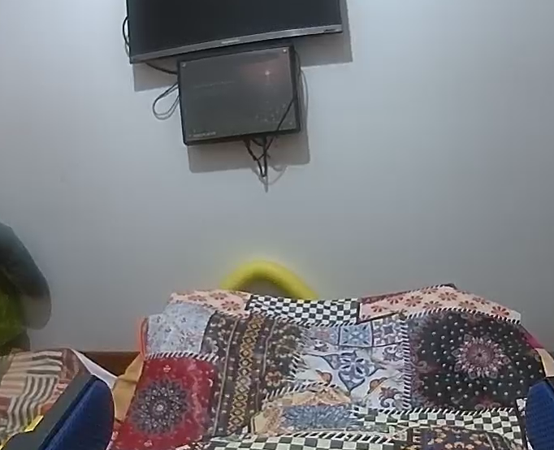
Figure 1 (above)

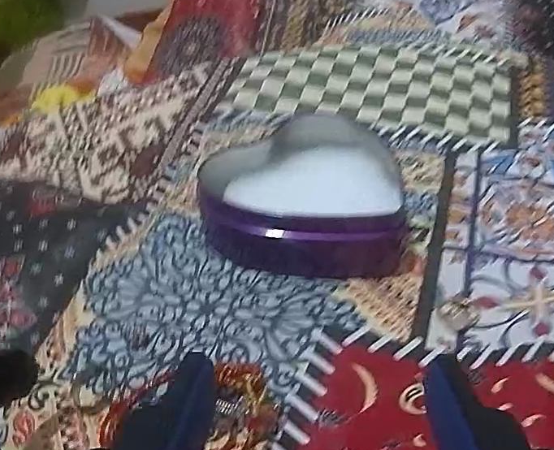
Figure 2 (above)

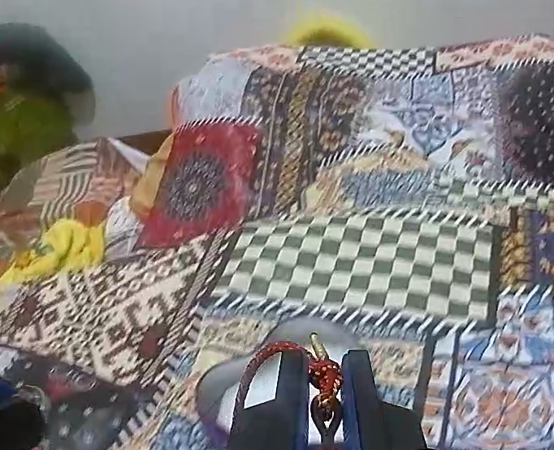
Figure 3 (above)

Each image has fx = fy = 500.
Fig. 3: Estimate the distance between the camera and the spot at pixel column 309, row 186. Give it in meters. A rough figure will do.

0.6

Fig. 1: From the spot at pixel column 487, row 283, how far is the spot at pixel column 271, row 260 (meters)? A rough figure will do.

0.8

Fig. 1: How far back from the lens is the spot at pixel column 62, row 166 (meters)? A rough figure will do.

1.8

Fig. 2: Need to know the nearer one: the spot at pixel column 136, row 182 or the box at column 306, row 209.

box at column 306, row 209

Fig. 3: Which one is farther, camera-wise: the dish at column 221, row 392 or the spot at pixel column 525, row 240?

spot at pixel column 525, row 240

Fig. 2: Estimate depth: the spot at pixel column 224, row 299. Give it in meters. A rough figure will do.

0.2

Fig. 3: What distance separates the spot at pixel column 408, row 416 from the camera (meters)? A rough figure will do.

0.1

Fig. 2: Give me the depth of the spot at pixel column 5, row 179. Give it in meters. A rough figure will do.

0.4

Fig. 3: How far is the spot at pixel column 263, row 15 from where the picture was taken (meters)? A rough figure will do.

1.5

